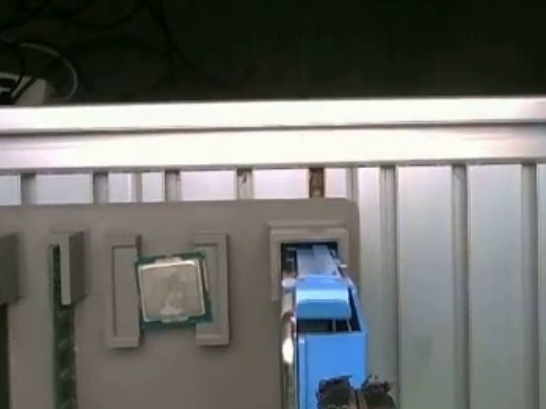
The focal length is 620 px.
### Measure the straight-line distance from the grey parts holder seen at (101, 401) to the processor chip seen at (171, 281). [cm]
Estimated: 8.0 centimeters.

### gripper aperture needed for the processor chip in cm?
Something like 3.5 centimeters.

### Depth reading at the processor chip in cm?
About 32.0 centimeters from the camera.

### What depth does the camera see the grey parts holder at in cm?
33.2 centimeters, roughly.

